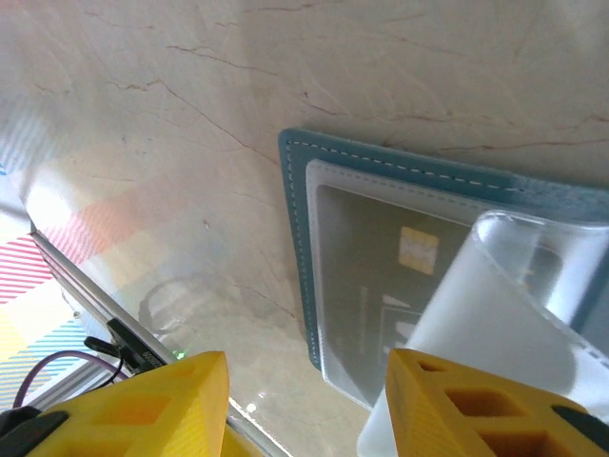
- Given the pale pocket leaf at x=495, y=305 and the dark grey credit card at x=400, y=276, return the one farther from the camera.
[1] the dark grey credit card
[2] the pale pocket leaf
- 1
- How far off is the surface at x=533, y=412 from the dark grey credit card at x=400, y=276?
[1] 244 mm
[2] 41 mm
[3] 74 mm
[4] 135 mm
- 2
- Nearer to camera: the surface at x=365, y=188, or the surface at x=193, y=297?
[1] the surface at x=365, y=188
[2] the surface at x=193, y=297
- 1
